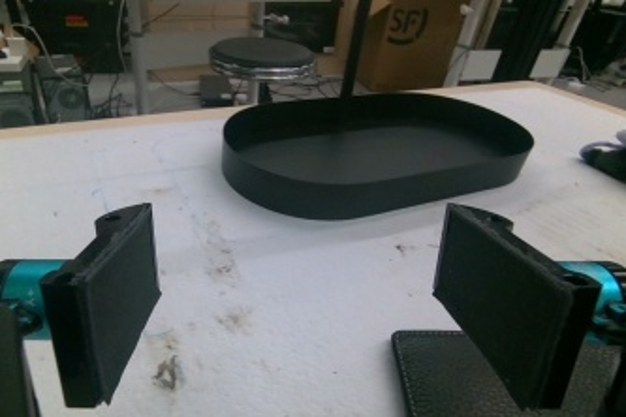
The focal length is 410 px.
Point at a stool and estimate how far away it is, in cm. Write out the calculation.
Position in the image: (260, 61)
Endpoints: (215, 70), (314, 70)
Apparent size = 314 - 215 = 99 px
Actual size ≈ 28.6 cm
Distance from the camera = focal length × actual size / apparent size = 410 × 28.6 / 99 = 118.4 cm
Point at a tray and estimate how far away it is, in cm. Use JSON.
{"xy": [350, 156], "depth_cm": 37.9}
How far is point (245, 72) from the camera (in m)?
1.116
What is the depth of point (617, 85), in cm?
315.0
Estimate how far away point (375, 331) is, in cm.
21.3
